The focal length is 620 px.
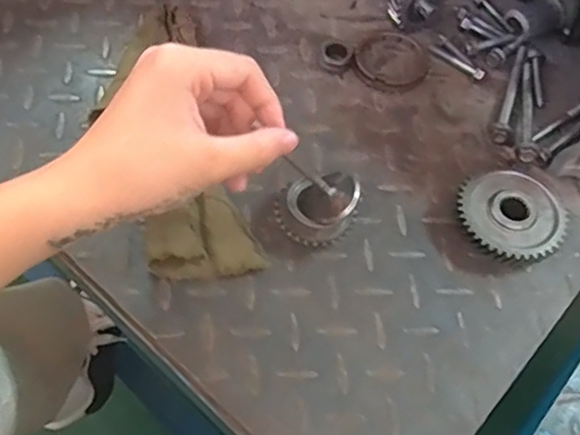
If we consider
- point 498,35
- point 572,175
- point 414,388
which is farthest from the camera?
point 498,35

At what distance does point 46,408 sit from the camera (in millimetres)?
622

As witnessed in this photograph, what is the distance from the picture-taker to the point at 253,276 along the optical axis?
41.1 centimetres

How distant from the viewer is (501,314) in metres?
0.414

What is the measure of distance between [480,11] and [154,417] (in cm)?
77.5

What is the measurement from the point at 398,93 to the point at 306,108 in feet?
0.255

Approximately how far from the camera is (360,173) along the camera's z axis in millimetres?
460

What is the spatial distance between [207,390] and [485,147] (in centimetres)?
27.8

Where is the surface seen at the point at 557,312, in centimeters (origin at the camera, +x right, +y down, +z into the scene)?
(17.9, 6.4, 41.6)

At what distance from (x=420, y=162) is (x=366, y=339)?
14.8 cm

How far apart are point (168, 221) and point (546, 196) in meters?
0.259

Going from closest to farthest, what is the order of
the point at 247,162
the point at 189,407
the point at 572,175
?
the point at 247,162
the point at 572,175
the point at 189,407

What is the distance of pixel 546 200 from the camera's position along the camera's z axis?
0.429 m

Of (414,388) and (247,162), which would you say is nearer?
(247,162)

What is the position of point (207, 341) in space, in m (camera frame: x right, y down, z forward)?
(-0.052, 0.079, 0.389)

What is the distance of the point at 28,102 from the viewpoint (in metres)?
0.476

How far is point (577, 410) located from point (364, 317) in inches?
5.53

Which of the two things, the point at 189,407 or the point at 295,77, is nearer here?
the point at 295,77

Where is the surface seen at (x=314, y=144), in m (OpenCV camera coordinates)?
(0.018, -0.055, 0.466)

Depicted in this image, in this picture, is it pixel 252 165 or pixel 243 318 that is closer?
pixel 252 165

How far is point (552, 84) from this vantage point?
511 mm

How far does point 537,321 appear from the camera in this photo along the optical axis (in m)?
0.412

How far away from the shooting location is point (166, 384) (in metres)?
0.996
